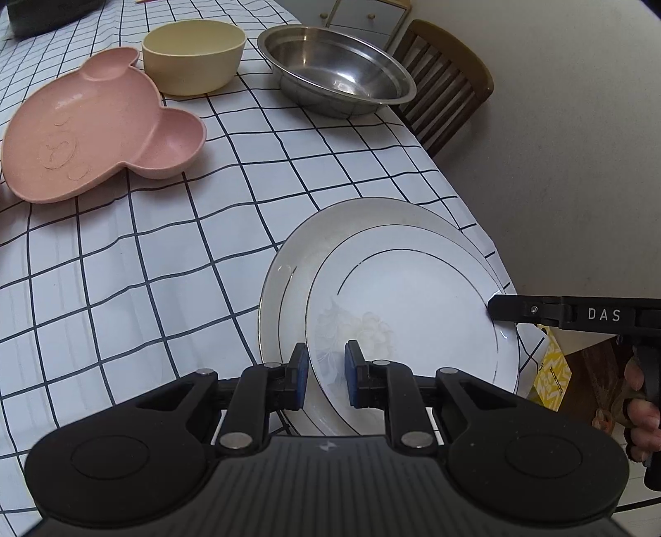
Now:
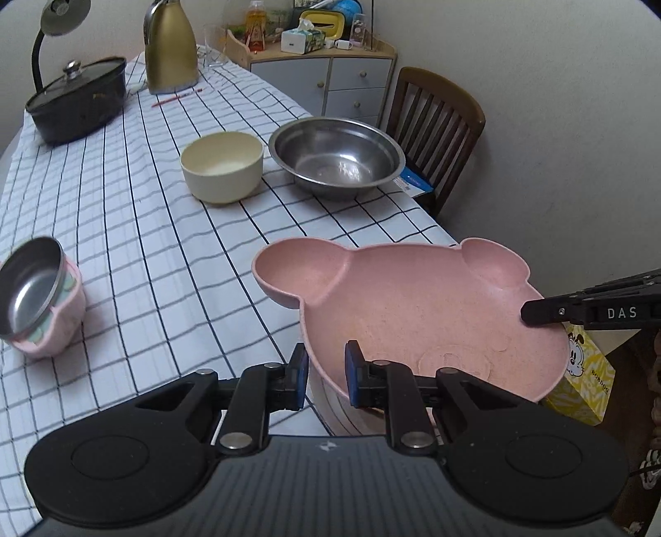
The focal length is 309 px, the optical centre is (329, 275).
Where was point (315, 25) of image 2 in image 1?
out of view
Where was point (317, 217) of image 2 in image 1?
[299, 129]
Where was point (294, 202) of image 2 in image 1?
[274, 107]
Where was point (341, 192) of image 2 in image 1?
[334, 105]
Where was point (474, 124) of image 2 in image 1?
[481, 90]
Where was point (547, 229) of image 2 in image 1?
[531, 214]
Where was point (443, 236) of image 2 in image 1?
[444, 184]
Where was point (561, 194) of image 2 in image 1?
[554, 183]
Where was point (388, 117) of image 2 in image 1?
hidden
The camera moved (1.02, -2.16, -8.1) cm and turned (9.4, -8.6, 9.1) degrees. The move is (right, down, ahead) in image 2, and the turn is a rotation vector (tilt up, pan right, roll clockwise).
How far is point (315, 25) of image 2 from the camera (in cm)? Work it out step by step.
Match in image 1: out of view, so can't triangulate
Depth by eye ≈ 85.1 cm
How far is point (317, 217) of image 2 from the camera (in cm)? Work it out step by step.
Match in image 1: (299, 129)
Lens distortion: too large to triangulate
Depth by eye ≈ 38.3 cm
